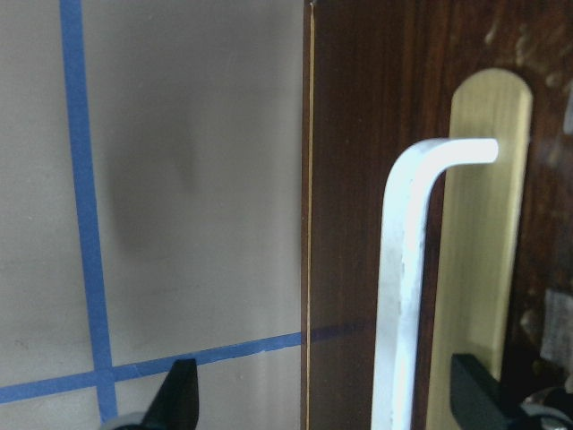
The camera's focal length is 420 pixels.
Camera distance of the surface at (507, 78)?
Looks like 4.7 in.
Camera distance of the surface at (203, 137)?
Looks like 9.7 in.
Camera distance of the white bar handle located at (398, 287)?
Looks like 4.9 in.
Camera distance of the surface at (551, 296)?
Looks like 4.5 in.
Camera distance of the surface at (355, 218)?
Looks like 8.5 in.
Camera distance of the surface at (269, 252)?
Looks like 10.9 in.
